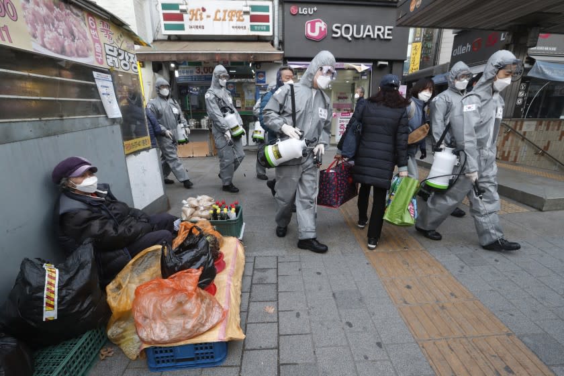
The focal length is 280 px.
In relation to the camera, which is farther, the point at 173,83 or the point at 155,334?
the point at 173,83

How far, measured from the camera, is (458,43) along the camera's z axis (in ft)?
37.0

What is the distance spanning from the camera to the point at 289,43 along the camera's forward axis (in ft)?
30.9

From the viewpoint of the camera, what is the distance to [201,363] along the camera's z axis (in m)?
1.79

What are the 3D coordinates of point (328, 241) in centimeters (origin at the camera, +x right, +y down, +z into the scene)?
(57, 65, 344)

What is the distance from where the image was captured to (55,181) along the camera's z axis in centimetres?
204

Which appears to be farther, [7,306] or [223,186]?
[223,186]

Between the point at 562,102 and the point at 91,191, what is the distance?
14.5 meters

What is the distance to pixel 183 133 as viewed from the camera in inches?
227

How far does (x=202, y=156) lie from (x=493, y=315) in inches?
323

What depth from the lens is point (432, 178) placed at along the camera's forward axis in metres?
3.17

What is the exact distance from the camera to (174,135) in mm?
5648

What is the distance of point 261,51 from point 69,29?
6.56 meters

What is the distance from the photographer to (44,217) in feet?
6.72

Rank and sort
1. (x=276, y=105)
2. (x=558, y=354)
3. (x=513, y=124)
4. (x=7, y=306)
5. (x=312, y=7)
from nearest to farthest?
(x=7, y=306)
(x=558, y=354)
(x=276, y=105)
(x=513, y=124)
(x=312, y=7)

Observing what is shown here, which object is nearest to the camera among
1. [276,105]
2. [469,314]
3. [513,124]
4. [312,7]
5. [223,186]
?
[469,314]

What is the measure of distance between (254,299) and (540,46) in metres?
13.2

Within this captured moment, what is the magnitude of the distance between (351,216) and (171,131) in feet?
12.4

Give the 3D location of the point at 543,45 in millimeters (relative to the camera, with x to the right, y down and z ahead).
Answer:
(9083, -4955, 9812)

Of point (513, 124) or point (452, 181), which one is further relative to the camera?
point (513, 124)

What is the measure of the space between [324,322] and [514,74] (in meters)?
3.12

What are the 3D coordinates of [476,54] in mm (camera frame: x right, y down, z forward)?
(6988, -4791, 10156)

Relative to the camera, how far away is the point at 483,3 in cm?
491
